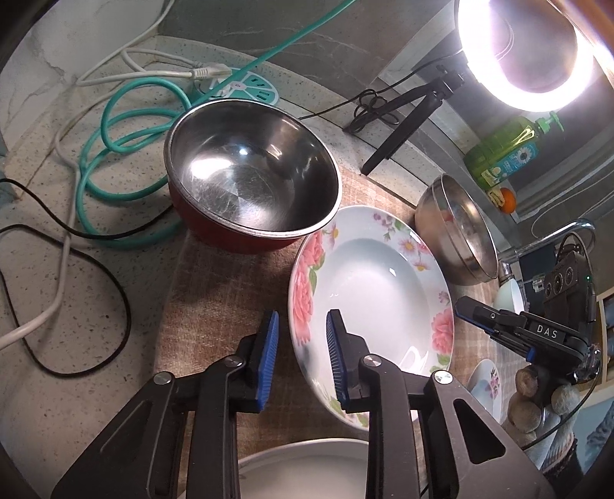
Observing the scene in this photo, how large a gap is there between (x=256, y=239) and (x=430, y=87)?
1.004ft

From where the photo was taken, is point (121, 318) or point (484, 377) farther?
point (484, 377)

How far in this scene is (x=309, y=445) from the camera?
0.102 metres

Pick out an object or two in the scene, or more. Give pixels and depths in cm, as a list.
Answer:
- red bowl [250,184]: 15.8 cm
- checked cloth [215,292]: 13.8 cm

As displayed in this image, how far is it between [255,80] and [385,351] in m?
0.359

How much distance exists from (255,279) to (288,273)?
2.6cm

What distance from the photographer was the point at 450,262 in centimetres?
21.2

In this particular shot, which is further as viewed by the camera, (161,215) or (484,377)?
(484,377)

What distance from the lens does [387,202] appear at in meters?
0.266

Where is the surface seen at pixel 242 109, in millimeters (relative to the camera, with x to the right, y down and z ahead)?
(-42, -101, 138)

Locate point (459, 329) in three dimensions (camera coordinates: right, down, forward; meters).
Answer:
(0.211, 0.101, 0.254)

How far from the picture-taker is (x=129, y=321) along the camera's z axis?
0.418 ft

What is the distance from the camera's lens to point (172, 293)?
0.399 ft

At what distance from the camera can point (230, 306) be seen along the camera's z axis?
0.461 feet

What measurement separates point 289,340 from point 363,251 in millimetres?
96

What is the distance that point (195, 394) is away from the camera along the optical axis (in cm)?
6.3

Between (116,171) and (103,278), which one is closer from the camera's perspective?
(103,278)

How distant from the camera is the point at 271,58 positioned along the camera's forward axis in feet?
0.842
